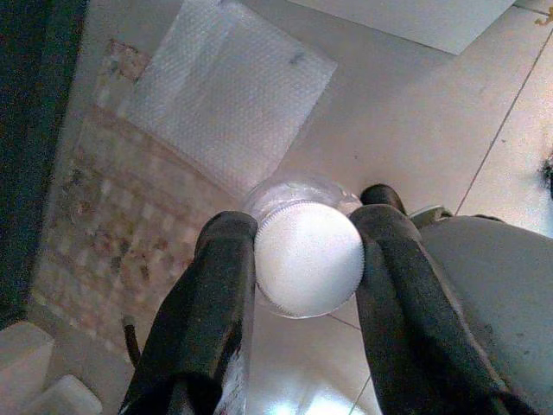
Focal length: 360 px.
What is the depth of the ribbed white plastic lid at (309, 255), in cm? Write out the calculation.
Real span ≈ 2.9 cm
Edges: (309, 201), (309, 316)
Apparent span = 316 - 201 = 115 px
Distance = focal length * real span / apparent span = 360 * 2.9 / 115 = 9.1 cm
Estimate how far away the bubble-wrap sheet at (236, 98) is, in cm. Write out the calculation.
Real span ≈ 30.1 cm
Edges: (157, 51), (296, 135)
Apparent span = sqrt((296 - 157)^2 + (135 - 51)^2) = 162 px
Distance = focal length * real span / apparent span = 360 * 30.1 / 162 = 66.9 cm
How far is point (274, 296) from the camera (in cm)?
9.0
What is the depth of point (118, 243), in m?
0.757
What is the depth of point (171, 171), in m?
0.688
